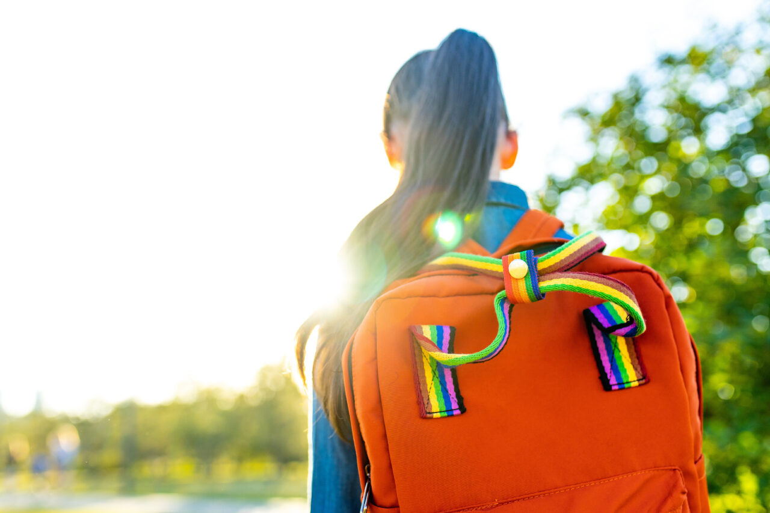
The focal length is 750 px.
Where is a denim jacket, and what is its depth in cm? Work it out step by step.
Location: (343, 454)
Endpoints: (310, 512), (518, 189)
Size in the image = sqrt((518 - 310)**2 + (512 - 189)**2) = 384 px
True size ~ 34.7 cm
Depth = focal length * true size / size in the image = 750 * 34.7 / 384 = 67.8 cm
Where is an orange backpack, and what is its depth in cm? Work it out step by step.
Location: (527, 386)
Endpoints: (346, 380), (700, 389)
Size in the image = sqrt((700 - 346)**2 + (389 - 380)**2) = 354 px
True size ~ 28.2 cm
Depth = focal length * true size / size in the image = 750 * 28.2 / 354 = 59.7 cm
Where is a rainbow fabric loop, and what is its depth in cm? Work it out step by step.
Location: (533, 291)
Endpoints: (411, 328), (621, 282)
Size in the image = sqrt((621 - 411)**2 + (328 - 282)**2) = 215 px
True size ~ 16.8 cm
Depth = focal length * true size / size in the image = 750 * 16.8 / 215 = 58.6 cm
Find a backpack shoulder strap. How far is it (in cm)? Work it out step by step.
Location: (530, 230)
Endpoints: (492, 254), (555, 217)
Size in the image = sqrt((555 - 492)**2 + (254 - 217)**2) = 73 px
True size ~ 6.7 cm
Depth = focal length * true size / size in the image = 750 * 6.7 / 73 = 68.8 cm
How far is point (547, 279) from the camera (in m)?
0.589
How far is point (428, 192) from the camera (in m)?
0.719
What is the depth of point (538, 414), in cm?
59.1
